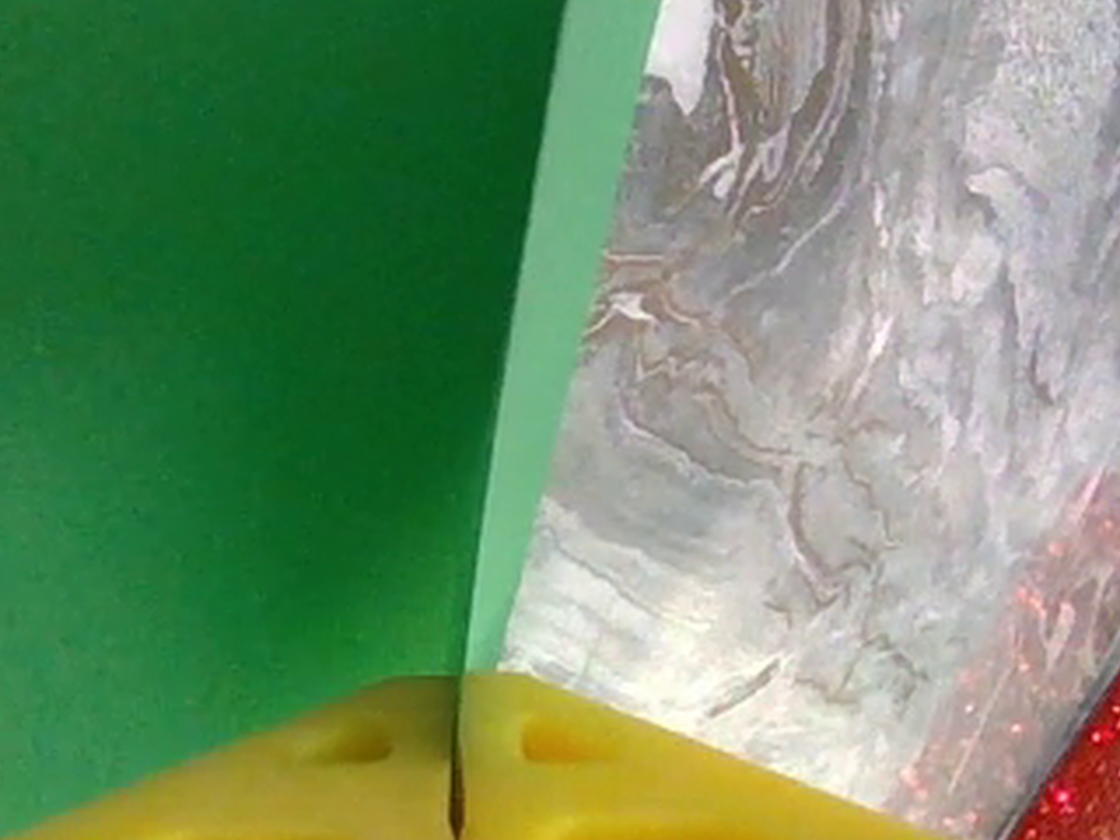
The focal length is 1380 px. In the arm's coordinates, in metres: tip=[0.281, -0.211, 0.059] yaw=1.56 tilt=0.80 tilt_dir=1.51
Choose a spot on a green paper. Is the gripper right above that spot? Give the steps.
Green paper: at (134, 299)
Going straight down, the gripper lands at: (216, 570)
Error right in the picture ≈ 0.000 m
Error up in the picture ≈ 0.023 m
Picture right, in the arm's axes = (cos(yaw), sin(yaw)) = (cos(1.56), sin(1.56)) = (0.011, 1.000)
Picture up, in the arm's axes = (-sin(yaw), cos(yaw)) = (-1.000, 0.011)
Move = error right * picture right + error up * picture up = 0.000 * (0.011, 1.000) + 0.023 * (-1.000, 0.011) = (-0.023, 0.000) m
Goal = tip + move = (0.281, -0.211) + (-0.023, 0.000) = (0.258, -0.211) m
Distance to move = sqrt((-0.023)^2 + 0.000^2) = 0.023 m
Lined up (within 0.02 m)? 0.023 >= 0.02, so no
